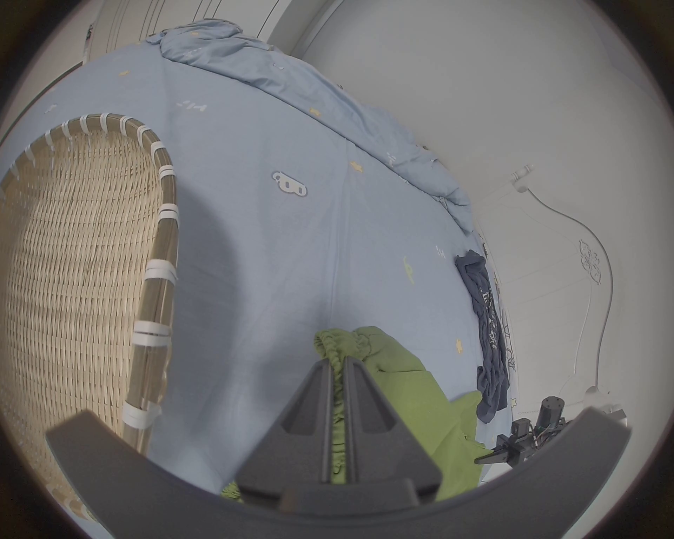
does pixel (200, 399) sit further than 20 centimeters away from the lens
nope
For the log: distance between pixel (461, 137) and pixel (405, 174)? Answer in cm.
124.6
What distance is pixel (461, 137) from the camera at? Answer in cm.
107.6
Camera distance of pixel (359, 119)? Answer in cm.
40.1
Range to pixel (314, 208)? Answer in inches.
9.2
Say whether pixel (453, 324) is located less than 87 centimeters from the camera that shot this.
yep
